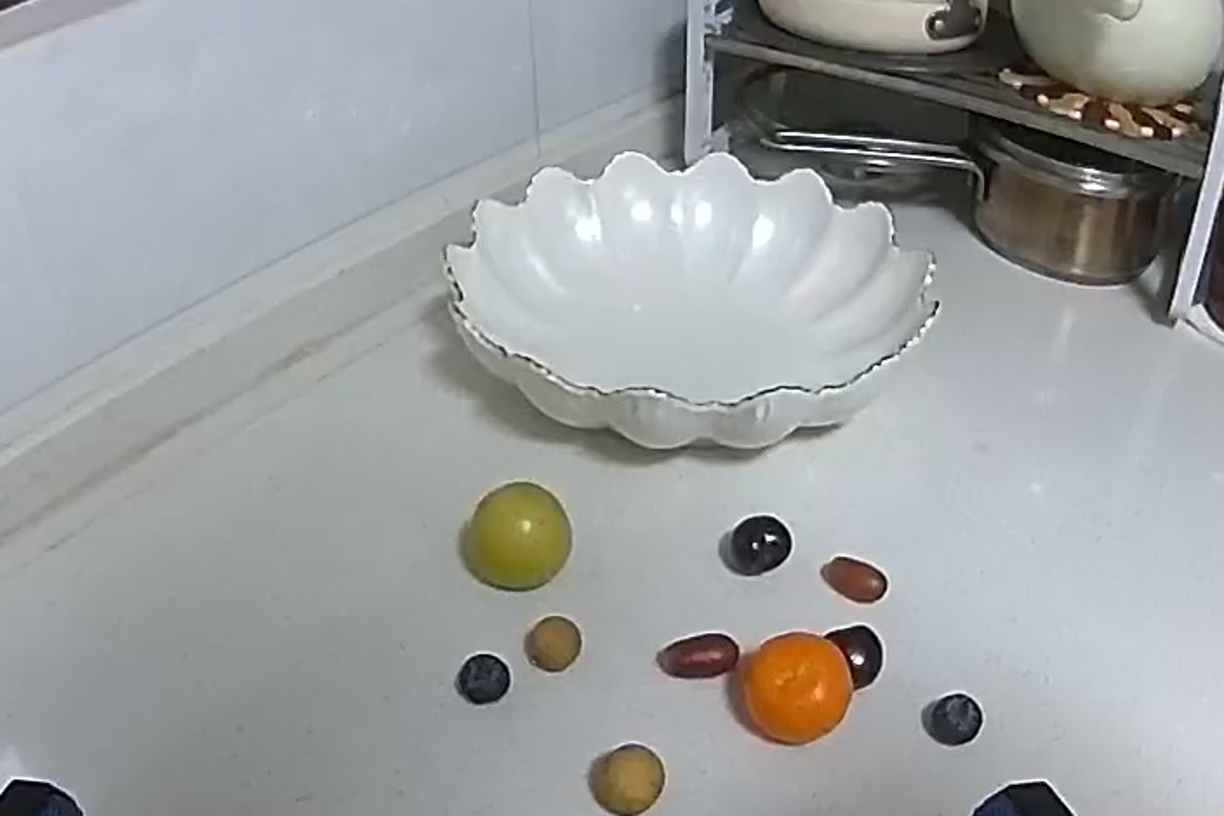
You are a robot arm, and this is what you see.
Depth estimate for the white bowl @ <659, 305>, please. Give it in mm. 665
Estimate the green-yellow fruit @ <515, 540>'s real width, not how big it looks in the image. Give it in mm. 49
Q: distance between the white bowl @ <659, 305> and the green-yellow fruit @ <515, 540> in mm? 249
